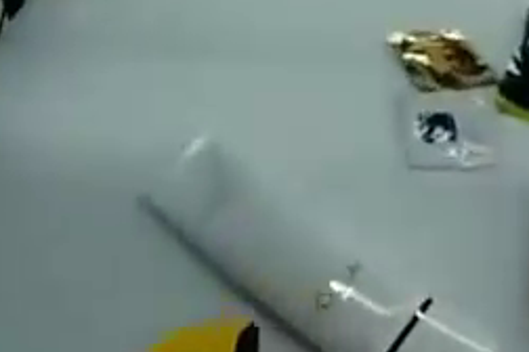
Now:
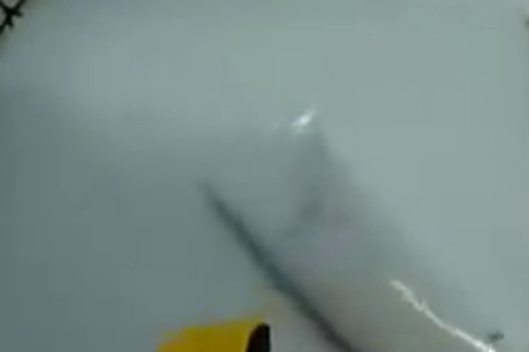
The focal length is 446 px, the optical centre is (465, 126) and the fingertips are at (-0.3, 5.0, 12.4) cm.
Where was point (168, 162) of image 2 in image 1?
[108, 182]
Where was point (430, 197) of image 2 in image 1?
[307, 185]
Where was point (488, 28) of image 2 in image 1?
[353, 53]
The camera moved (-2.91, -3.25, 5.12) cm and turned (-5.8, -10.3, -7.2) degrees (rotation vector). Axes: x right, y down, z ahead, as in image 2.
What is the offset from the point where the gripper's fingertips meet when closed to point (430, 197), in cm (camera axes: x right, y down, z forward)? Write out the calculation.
In image 1: (307, 185)
Lens distortion: small
Without the rotation = (307, 185) rotated by (5.8, 10.3, 7.2) degrees = (390, 124)
Shift in y = 124 − 197 = -73 px
Pixels from centre = 124 − 126 = -2 px
Depth = (focal length × move down − pixels from centre × move ahead) / shift = (446 × (-3.25) − (-2) × 5.12) / (-73) = (-1449.5 − (-10.24)) / (-73) = -1439.26 / (-73) = 19.7 cm
Right of the camera = (x − centre x) × depth / focal length = (430 − 465) × 19.7 / 446 = -1.5 cm
Down from the camera = (y − centre y) × depth / focal length = (197 − 126) × 19.7 / 446 = 3.1 cm
From the fingertips = (right, down, depth) − fingertips = (-1.5, 3.1, 19.7) − (-0.3, 5.0, 12.4) = (-1.2, -1.9, 7.3) cm
Is that point where the fingertips would close? no
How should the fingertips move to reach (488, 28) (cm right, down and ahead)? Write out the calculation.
In image 1: (353, 53)
Lens distortion: too large to triangulate
Estimated depth ≈ 26.0 cm
Right of the camera = (x − centre x) × depth / focal length = (488 − 465) × 26.0 / 446 = 1.3 cm
Down from the camera = (y − centre y) × depth / focal length = (28 − 126) × 26.0 / 446 = -5.7 cm
From the fingertips = (right, down, depth) − fingertips = (1.3, -5.7, 26.0) − (-0.3, 5.0, 12.4) = (1.6, -10.7, 13.6) cm
Is that point where the fingertips would close? no
